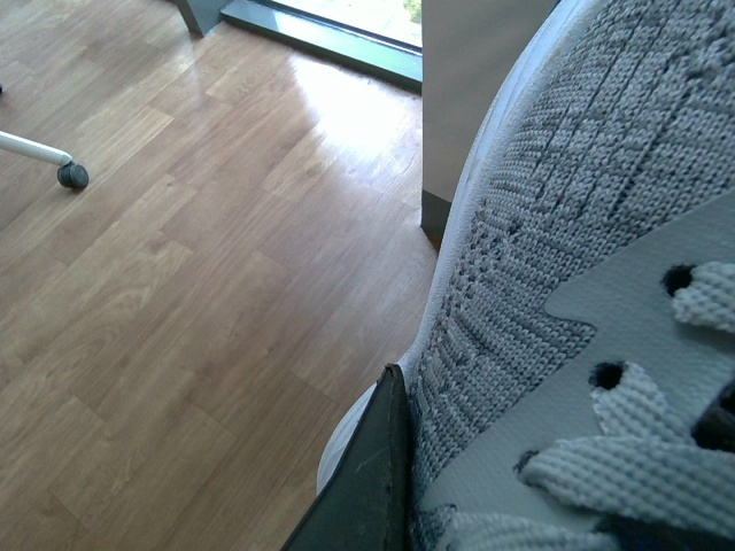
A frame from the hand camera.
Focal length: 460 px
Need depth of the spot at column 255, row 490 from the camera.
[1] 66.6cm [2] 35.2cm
[1] 66.6cm
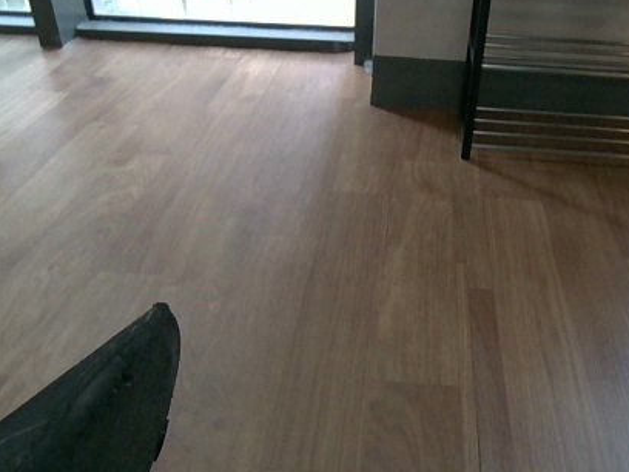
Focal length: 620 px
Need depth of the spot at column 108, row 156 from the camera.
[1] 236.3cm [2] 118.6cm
[2] 118.6cm
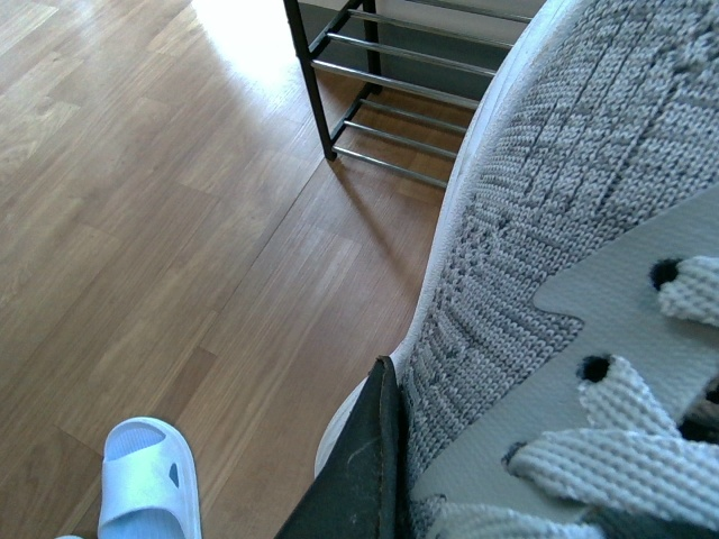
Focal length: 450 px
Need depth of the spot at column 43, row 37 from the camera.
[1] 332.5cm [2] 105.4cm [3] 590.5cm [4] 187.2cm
[2] 105.4cm
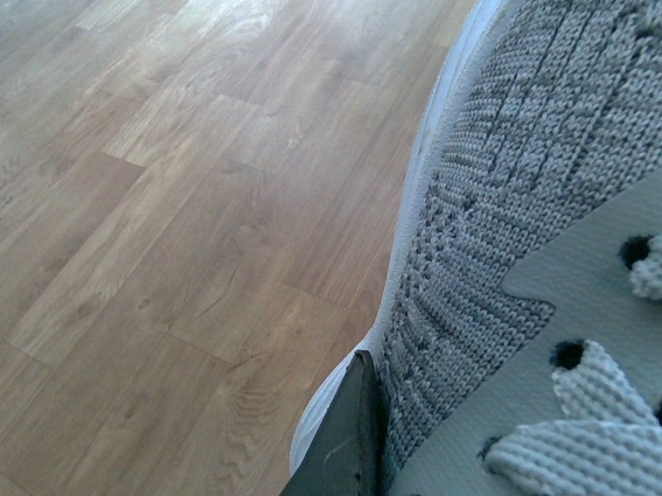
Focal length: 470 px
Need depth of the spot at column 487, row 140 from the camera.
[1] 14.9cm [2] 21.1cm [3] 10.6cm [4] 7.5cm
[4] 7.5cm
